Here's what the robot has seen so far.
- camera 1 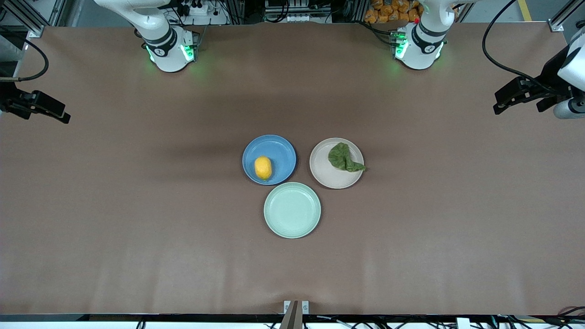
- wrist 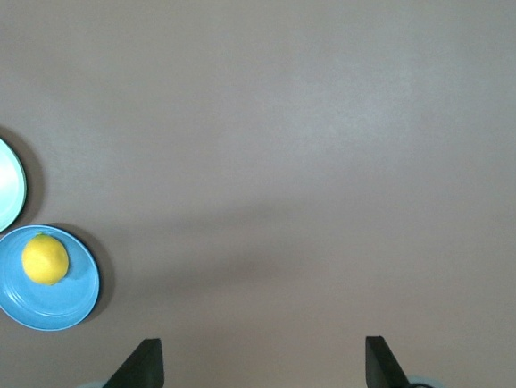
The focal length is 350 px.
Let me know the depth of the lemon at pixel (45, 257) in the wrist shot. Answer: around 579 millimeters
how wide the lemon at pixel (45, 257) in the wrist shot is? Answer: around 80 millimeters
